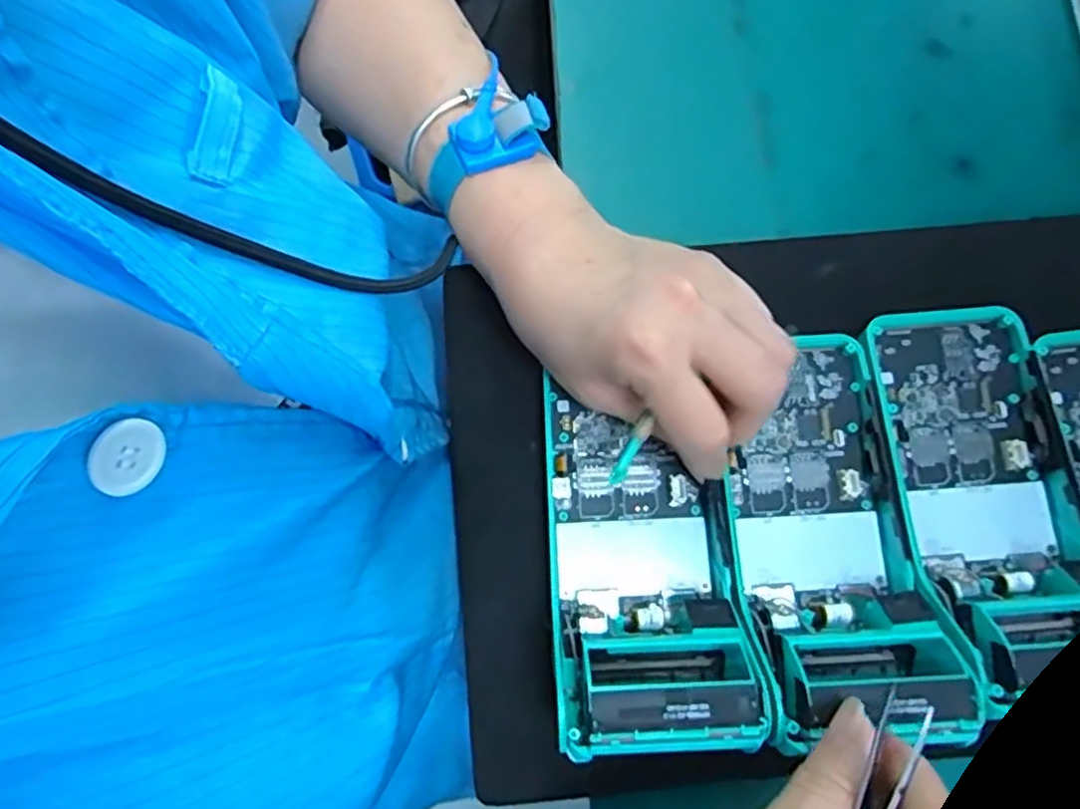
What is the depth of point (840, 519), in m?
0.269
